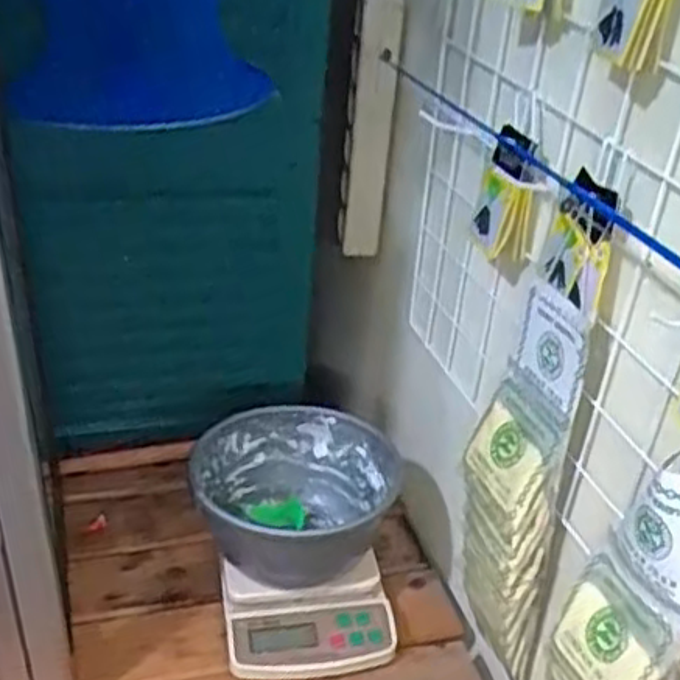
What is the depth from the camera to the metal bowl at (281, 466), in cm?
89.0
